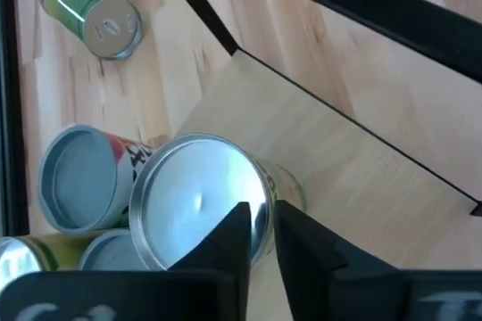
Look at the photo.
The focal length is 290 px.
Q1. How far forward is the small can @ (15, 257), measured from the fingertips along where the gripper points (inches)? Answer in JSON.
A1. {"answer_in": 1.6}

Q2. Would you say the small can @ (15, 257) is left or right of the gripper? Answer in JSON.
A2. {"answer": "left"}

